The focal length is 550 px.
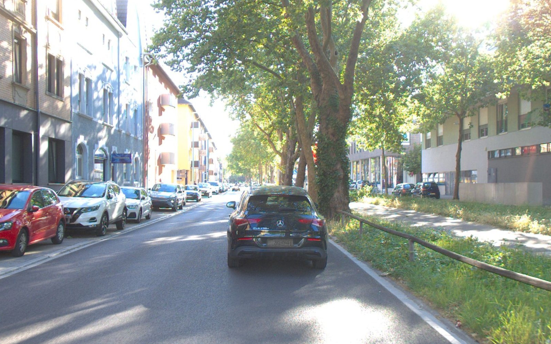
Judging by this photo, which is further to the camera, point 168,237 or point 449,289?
point 168,237

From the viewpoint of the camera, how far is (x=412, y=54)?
91.6ft

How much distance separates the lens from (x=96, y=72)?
106ft

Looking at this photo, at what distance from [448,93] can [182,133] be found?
47.9 meters

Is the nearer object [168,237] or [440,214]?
[168,237]

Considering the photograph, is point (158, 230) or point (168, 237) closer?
point (168, 237)

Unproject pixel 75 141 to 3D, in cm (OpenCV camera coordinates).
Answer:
(-1027, -149, 2821)

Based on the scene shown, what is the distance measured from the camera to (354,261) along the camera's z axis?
36.1 ft

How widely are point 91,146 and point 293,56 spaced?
12.9 meters

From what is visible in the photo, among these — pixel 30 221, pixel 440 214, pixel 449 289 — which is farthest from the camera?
pixel 440 214

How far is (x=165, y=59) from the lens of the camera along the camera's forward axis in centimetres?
3048

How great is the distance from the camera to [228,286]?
8.30 m

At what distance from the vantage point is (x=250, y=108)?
178ft

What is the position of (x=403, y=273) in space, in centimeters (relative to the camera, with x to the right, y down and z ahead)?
(208, 157, 900)

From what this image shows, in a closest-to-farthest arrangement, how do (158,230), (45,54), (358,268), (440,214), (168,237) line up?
(358,268) → (168,237) → (158,230) → (440,214) → (45,54)

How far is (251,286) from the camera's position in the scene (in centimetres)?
831

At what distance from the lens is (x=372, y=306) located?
6.98 m

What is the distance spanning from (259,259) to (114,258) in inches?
159

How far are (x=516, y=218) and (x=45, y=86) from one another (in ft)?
63.6

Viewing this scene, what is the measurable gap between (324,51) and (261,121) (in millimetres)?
48764

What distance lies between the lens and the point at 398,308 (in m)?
7.01

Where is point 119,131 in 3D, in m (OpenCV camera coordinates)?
(-10.65, -2.64, 37.55)

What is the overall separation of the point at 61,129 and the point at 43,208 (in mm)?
13966
